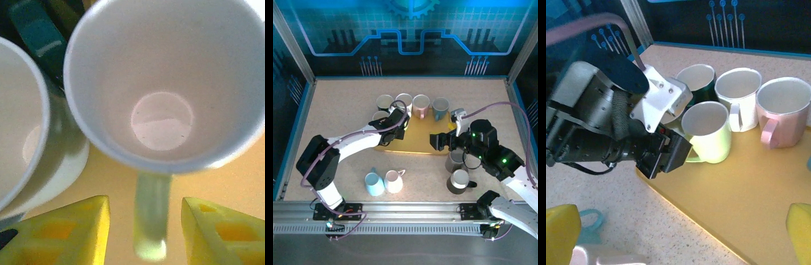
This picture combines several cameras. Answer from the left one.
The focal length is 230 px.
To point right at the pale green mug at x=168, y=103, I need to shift 0.7 inches to the right and 0.3 inches up.
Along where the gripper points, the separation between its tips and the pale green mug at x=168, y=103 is 3.9 inches.
